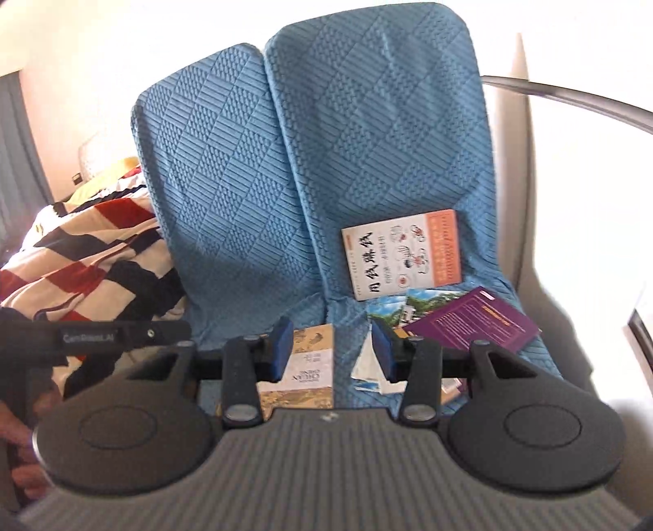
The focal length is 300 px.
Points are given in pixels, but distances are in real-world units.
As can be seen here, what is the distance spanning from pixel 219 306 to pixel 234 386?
597mm

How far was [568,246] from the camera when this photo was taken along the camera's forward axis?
43.6 centimetres

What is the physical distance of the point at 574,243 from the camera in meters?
0.416

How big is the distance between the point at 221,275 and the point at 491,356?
58.0 centimetres

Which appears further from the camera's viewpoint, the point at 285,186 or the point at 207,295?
the point at 207,295

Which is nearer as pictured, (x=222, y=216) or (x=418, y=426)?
(x=418, y=426)

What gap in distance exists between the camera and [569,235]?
42.7cm

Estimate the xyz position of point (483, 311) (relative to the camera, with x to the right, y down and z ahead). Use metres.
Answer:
(0.261, 0.091, 0.456)

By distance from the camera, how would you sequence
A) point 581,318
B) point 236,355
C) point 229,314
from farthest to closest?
1. point 229,314
2. point 581,318
3. point 236,355

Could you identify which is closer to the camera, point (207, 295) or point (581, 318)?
point (581, 318)

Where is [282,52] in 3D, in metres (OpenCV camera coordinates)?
(-0.072, -0.315, 0.383)

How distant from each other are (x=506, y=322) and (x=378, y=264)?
9.84 inches

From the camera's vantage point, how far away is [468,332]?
1.408 ft

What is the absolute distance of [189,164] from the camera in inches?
20.04

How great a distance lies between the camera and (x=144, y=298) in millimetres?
533

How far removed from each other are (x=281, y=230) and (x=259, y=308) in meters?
0.169

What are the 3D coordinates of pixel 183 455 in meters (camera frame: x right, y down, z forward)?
(-0.026, 0.036, 0.041)

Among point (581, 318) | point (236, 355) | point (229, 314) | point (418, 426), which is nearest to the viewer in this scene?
point (418, 426)

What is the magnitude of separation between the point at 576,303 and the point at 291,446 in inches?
24.24

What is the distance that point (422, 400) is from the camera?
60mm

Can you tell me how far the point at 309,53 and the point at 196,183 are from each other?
0.316 meters

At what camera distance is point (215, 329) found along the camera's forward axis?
60.7 centimetres

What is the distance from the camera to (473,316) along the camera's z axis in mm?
452
